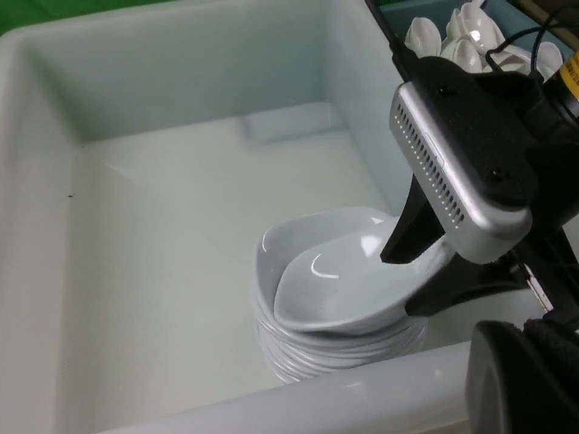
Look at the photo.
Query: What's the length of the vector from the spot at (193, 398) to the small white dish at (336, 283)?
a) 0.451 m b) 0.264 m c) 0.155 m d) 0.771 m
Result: c
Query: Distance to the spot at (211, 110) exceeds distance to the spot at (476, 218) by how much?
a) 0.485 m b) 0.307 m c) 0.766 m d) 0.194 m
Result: a
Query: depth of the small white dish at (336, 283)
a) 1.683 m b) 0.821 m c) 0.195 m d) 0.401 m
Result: d
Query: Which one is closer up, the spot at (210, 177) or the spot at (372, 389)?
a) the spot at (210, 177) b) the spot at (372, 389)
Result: b
